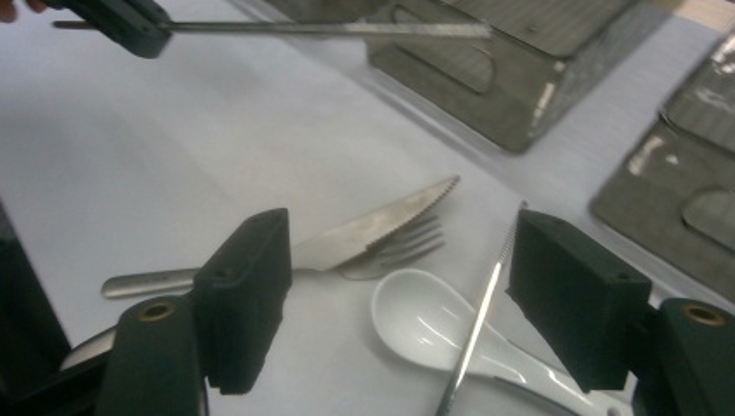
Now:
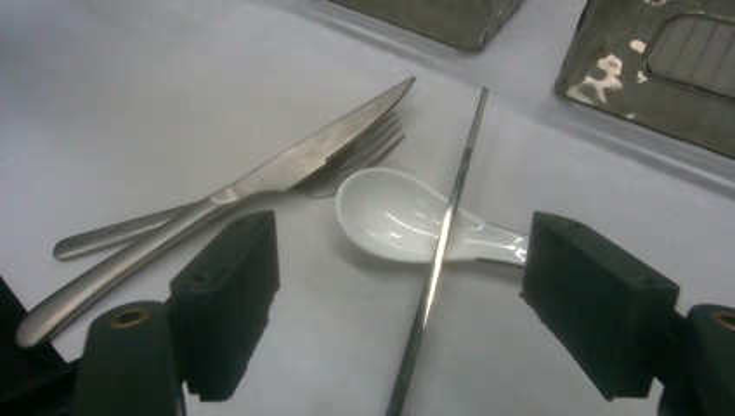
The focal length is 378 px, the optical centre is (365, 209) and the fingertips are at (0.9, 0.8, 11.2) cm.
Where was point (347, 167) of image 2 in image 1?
[384, 255]
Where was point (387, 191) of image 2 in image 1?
[421, 295]
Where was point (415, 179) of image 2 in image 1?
[448, 285]
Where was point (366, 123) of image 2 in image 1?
[408, 217]
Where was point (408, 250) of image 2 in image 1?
[432, 357]
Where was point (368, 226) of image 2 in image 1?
[398, 326]
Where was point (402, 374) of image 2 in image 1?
out of view
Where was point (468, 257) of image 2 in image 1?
[487, 374]
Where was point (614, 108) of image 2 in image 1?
[646, 240]
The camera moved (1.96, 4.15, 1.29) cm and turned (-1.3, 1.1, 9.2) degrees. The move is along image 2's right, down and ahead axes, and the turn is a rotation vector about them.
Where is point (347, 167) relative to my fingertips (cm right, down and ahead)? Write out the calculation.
Match in image 1: (384, 255)
Lens distortion: small
With the camera's turn undone = (384, 255) rotated by (1.3, -1.1, -9.2) degrees = (383, 243)
Shift in y = 243 − 167 = 76 px
Pixels from centre = 243 − 209 = 34 px
Depth = (focal length × move down − pixels from centre × move ahead) ÷ shift = (378 × 4.15 − 34 × 1.29) ÷ 76 = (1568.7 − 43.86) ÷ 76 = 1524.84 ÷ 76 = 20.1 cm
Right of the camera = (x − centre x) × depth ÷ focal length = (347 − 365) × 20.1 ÷ 378 = -1.0 cm
Down from the camera = (y − centre y) × depth ÷ focal length = (167 − 209) × 20.1 ÷ 378 = -2.2 cm
Offset = (right, down, depth) − fingertips = (-1.0, -2.2, 20.1) − (0.9, 0.8, 11.2) = (-1.9, -3.0, 8.9) cm
If I closed now, would that point be between the fingertips? no
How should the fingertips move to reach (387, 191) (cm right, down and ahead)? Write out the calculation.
Match in image 1: (421, 295)
Lens distortion: small
With the camera's turn undone = (421, 295) rotated by (1.3, -1.1, -9.2) degrees = (426, 276)
Shift in y = 276 − 191 = 85 px
Pixels from centre = 276 − 209 = 67 px
Depth = (focal length × move down − pixels from centre × move ahead) ÷ shift = (378 × 4.15 − 67 × 1.29) ÷ 85 = (1568.7 − 86.43) ÷ 85 = 1482.27 ÷ 85 = 17.4 cm
Right of the camera = (x − centre x) × depth ÷ focal length = (387 − 365) × 17.4 ÷ 378 = 1.0 cm
Down from the camera = (y − centre y) × depth ÷ focal length = (191 − 209) × 17.4 ÷ 378 = -0.8 cm
Offset = (right, down, depth) − fingertips = (1.0, -0.8, 17.4) − (0.9, 0.8, 11.2) = (0.1, -1.6, 6.2) cm
If I closed now, would that point be between the fingertips? no
